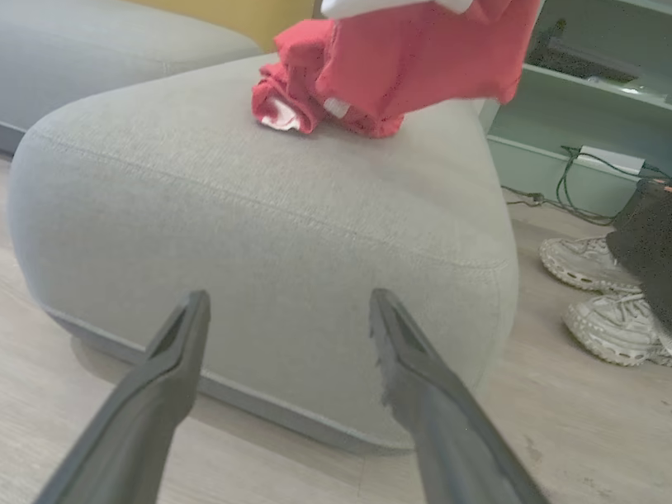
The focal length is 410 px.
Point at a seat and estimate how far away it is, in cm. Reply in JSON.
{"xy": [270, 215], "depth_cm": 38.4}
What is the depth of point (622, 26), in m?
1.332
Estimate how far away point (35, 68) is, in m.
0.885
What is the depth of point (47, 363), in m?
0.599
